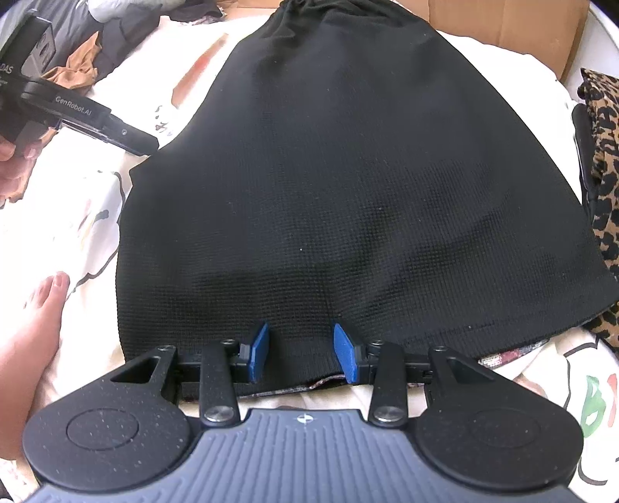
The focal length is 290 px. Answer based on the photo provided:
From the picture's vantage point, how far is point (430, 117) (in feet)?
0.663

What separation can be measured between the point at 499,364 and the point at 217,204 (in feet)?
0.696

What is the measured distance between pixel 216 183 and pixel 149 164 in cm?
9.8

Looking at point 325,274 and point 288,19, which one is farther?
point 288,19

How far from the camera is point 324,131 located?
21.6 centimetres

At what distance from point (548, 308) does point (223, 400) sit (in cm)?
17.9

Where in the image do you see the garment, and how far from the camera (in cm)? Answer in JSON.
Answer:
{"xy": [348, 174], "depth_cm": 19.0}

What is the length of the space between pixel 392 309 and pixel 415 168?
3.94 inches

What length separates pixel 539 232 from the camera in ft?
0.475

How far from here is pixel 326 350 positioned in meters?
0.150

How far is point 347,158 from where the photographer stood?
199 millimetres

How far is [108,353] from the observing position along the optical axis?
0.178 metres

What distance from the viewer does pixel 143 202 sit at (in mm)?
213

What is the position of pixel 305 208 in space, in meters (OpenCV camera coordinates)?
(-0.002, -0.036, 0.186)

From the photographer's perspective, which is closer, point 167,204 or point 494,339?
point 494,339

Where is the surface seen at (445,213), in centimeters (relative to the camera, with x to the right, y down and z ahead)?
(8.6, -3.1, 16.3)

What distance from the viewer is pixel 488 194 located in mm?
163
